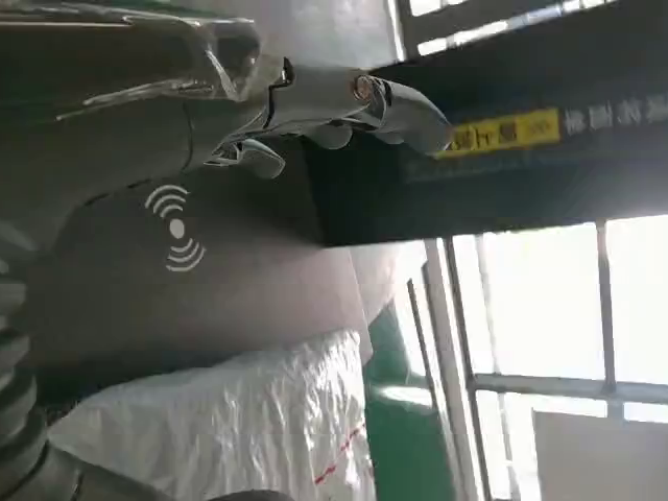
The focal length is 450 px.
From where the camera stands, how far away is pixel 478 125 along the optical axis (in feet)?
1.09

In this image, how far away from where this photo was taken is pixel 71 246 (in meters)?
0.22

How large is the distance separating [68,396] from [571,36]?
0.36 m

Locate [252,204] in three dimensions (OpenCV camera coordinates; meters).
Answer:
(-0.064, -0.036, 0.353)

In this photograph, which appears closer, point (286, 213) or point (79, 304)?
point (79, 304)

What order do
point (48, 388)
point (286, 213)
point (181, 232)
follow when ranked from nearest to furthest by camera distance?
1. point (48, 388)
2. point (181, 232)
3. point (286, 213)

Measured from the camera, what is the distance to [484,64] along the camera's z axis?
1.038 ft

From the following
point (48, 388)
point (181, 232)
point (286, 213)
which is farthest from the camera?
point (286, 213)

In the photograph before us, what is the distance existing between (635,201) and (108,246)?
0.34 meters

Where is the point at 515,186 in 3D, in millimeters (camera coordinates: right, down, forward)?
(137, -48, 334)

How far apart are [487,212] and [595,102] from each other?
104 mm

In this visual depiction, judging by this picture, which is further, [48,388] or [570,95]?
[570,95]

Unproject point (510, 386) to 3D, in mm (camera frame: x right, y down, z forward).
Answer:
(1036, 799, 2580)

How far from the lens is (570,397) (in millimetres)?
2467

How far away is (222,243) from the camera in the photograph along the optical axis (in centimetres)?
31.8

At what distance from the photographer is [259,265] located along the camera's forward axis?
0.35 metres

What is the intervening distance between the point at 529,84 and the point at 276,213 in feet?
0.71

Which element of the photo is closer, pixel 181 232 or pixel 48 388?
pixel 48 388

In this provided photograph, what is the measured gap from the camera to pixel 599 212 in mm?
313

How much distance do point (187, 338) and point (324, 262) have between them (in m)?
0.19

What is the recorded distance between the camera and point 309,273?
41.8 centimetres

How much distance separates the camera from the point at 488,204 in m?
0.35

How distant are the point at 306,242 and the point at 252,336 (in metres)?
0.11
